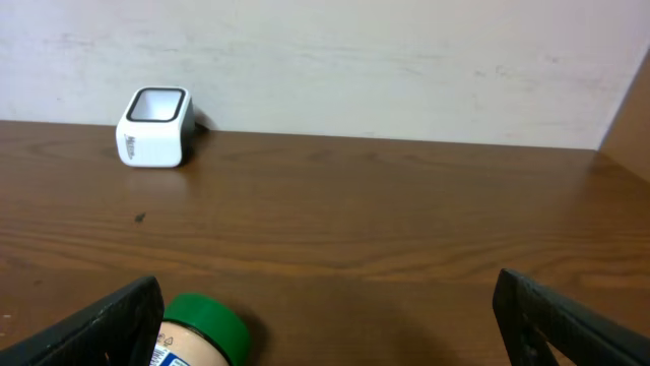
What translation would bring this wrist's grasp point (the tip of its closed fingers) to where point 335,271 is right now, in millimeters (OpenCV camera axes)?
(14, 54, 231)

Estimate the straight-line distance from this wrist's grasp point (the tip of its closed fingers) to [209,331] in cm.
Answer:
13.5

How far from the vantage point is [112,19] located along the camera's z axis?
0.506 meters

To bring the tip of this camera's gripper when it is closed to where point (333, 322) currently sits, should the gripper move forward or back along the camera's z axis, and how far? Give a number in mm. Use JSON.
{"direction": "forward", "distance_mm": 183}

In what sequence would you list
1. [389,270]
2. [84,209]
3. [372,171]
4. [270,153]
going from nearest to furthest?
[389,270]
[84,209]
[372,171]
[270,153]

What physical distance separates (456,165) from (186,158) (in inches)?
16.90

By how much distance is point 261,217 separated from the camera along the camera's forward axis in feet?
1.294

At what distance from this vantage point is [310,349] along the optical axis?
25.6 cm

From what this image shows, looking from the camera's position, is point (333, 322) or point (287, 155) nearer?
point (333, 322)

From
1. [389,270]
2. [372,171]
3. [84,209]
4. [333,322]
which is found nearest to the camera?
[333,322]

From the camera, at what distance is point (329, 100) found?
22.45 inches

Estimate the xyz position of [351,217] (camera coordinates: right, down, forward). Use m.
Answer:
(0.036, 0.043, 0.404)

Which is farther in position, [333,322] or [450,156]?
[450,156]

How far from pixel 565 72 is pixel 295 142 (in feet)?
1.544

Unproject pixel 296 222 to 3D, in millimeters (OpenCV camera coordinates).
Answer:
(-31, 48, 388)

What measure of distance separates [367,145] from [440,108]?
0.144 metres

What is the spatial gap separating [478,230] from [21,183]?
0.584 meters

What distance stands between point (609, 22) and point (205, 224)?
0.668m

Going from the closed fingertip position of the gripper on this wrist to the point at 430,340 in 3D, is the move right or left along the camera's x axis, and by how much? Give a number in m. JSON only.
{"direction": "right", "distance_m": 0.088}

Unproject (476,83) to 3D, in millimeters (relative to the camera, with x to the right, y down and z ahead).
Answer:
(263, -166, 557)

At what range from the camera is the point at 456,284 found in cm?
32.0

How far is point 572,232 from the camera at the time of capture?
1.308ft

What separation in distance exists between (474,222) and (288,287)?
247 millimetres

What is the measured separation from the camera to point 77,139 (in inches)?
21.33

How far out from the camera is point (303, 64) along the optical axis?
0.541m

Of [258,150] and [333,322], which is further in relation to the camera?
[258,150]

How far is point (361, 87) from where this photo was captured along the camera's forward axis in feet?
1.837
